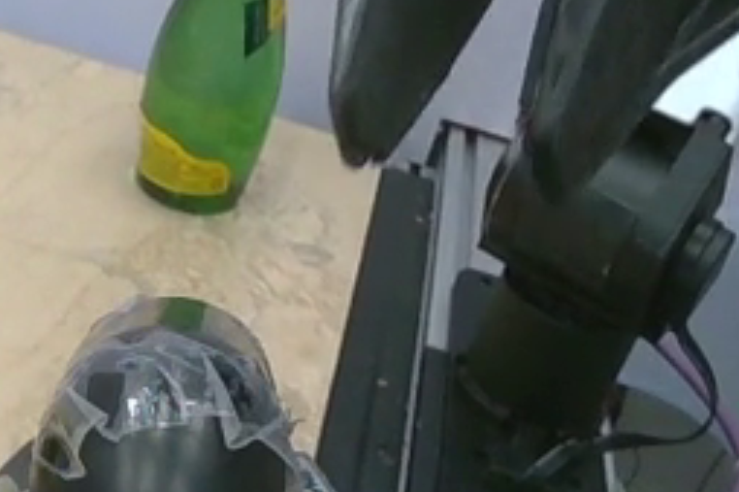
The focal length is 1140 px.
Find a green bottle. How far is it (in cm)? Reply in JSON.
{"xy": [216, 68], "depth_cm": 55.0}
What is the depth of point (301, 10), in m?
0.72
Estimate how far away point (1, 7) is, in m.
0.77
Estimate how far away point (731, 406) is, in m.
0.55
